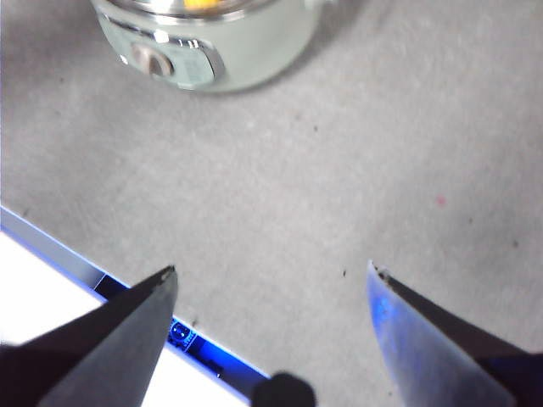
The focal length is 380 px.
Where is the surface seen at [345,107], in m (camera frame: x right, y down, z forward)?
(0.078, -0.110, 0.444)

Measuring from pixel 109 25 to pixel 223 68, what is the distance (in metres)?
0.107

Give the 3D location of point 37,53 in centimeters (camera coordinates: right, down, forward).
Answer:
(-28.6, -17.7, 45.6)

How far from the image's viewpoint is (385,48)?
18.10 inches

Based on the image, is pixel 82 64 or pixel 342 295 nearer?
pixel 342 295

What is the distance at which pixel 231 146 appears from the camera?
0.434m

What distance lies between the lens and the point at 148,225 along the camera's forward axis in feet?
1.358

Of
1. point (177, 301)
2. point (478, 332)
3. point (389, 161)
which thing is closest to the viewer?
point (478, 332)

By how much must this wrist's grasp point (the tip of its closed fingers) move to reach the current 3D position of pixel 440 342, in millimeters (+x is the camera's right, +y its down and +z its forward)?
(36, 2, -35)

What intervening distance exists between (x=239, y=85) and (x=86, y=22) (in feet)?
0.720

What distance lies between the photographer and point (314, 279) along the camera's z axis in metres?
0.403

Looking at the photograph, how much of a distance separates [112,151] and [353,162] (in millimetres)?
271

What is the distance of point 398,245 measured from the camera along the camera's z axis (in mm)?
410

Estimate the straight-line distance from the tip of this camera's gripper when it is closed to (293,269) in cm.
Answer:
28.5

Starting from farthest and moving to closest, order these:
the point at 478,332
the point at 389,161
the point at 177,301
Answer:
1. the point at 389,161
2. the point at 177,301
3. the point at 478,332

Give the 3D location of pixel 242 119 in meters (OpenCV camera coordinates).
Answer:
(-0.042, -0.095, 0.441)

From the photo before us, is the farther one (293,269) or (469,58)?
(469,58)

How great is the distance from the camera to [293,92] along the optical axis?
44.8cm

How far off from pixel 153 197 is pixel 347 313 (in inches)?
9.54

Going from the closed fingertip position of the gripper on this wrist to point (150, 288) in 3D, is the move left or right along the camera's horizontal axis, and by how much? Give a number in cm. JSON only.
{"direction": "left", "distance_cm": 3.7}

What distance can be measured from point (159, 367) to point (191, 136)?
0.810ft

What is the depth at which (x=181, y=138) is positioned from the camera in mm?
435

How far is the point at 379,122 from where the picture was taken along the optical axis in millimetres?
439

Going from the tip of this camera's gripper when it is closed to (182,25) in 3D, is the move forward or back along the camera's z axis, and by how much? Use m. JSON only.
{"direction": "forward", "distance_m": 0.194}

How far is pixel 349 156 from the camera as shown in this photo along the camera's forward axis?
431 mm

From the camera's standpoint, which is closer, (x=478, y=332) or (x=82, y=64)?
(x=478, y=332)
